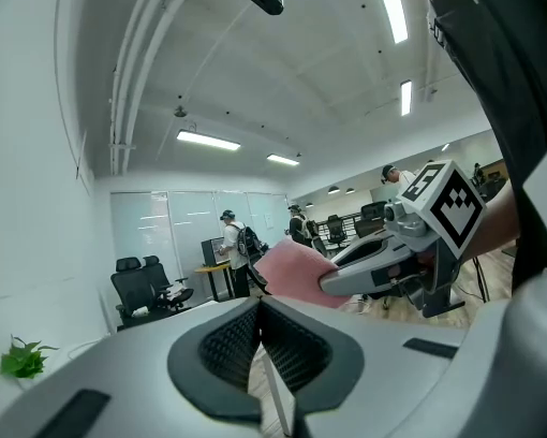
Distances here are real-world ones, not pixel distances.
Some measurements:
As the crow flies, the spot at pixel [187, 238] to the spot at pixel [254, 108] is 3.18 metres.
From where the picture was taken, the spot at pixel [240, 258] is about 2.53 metres away.
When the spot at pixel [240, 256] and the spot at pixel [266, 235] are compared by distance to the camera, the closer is the spot at pixel [240, 256].
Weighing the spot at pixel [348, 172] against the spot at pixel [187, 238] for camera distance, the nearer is the spot at pixel [187, 238].
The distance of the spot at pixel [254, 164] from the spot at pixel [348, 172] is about 3.06 metres.
